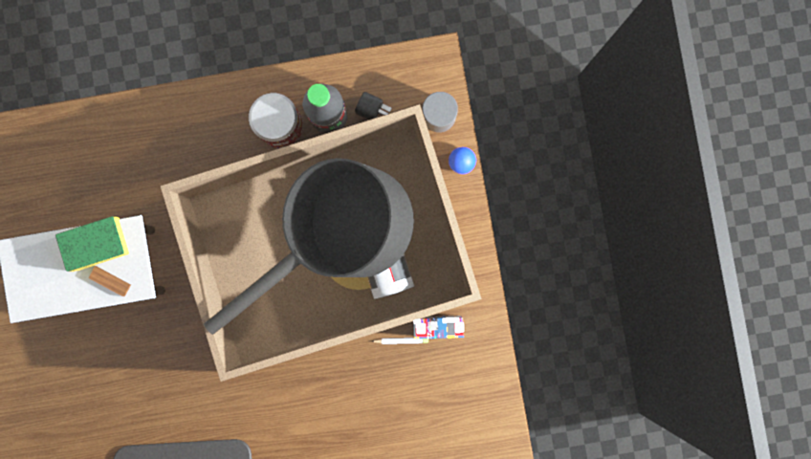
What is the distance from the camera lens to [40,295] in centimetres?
179.3

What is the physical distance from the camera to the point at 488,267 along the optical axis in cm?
195.3

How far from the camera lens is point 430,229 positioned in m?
1.953

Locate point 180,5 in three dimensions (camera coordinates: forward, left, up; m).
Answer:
(2.817, 0.521, 0.519)

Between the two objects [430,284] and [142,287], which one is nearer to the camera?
[142,287]

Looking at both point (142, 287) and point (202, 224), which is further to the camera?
point (202, 224)

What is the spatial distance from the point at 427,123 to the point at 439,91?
84mm

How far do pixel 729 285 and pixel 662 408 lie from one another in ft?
2.377

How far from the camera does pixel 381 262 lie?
1.741 metres

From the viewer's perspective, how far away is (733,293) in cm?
181.9

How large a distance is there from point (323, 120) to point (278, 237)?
23.9cm

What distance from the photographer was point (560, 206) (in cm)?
279.8

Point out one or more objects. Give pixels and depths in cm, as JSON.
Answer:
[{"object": "pot", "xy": [336, 229], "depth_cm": 183.0}, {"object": "cylinder", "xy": [440, 111], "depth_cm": 188.2}]

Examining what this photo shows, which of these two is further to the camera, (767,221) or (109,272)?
(767,221)

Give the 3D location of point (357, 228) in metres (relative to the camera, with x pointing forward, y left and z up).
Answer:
(1.818, 0.072, 0.002)

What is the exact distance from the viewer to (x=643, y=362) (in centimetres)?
261.0

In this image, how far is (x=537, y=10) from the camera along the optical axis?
2.814 m

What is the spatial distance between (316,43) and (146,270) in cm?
114.4
